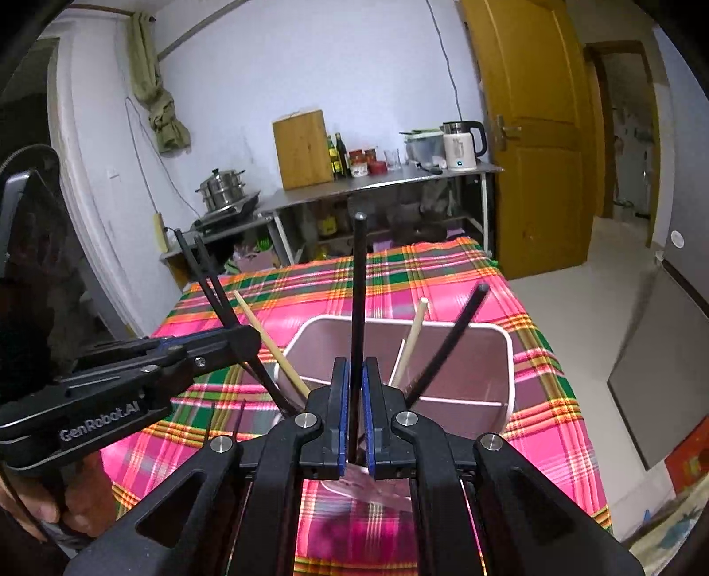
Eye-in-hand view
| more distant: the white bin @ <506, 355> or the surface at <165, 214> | the surface at <165, 214> |
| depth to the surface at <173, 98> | 1131 mm |
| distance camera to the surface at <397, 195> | 1486 mm |
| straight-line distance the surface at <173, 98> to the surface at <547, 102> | 2238 mm |
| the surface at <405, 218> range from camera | 1483 mm |
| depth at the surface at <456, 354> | 177 mm |
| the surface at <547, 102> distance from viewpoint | 873 mm |
